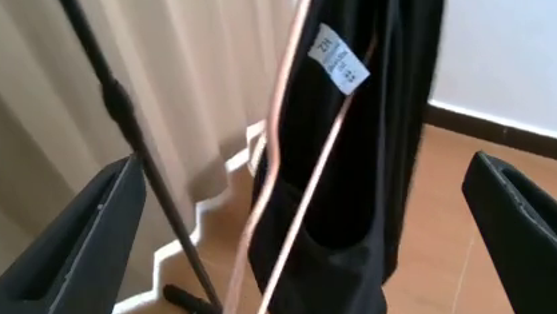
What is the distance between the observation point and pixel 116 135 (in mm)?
932

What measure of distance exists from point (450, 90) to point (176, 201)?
962 millimetres

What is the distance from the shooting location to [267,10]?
53.57 inches

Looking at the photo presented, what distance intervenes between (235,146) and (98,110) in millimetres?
621

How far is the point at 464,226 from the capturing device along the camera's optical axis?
4.270 ft

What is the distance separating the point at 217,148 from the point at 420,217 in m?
0.67

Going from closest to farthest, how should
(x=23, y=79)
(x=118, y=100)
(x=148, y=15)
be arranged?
(x=118, y=100)
(x=23, y=79)
(x=148, y=15)

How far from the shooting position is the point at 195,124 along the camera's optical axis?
1.17 m

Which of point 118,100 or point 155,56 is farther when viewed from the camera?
point 155,56

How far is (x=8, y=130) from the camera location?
68.0 centimetres

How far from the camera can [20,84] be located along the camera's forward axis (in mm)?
687

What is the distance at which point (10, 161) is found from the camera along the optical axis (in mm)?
715

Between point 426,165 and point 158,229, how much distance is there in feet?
2.97

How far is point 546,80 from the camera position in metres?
1.29

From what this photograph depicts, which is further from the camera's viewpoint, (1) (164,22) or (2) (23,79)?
(1) (164,22)

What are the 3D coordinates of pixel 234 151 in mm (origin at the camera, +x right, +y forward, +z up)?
(-148, 1444, 17)

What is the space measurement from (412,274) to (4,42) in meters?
1.10

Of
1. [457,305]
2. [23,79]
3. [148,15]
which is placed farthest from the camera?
[457,305]

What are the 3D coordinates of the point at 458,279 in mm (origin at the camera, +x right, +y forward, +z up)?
(504, 1186, -344)

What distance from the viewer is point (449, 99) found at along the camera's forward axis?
148.7 cm

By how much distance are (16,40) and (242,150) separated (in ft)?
2.90

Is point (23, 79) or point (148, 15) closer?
point (23, 79)

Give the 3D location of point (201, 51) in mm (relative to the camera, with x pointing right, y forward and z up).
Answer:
(-192, 1082, 259)
